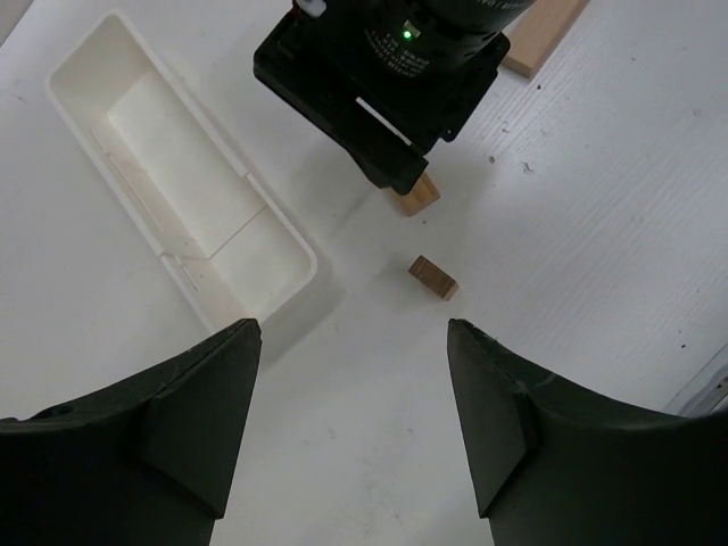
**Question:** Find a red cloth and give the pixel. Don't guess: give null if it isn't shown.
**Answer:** null

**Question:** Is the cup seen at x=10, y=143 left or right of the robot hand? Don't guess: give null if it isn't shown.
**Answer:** null

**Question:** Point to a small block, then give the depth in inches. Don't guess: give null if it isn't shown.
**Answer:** x=432, y=276, 11 inches

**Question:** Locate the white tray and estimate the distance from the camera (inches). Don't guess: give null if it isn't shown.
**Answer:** x=148, y=125, 16 inches

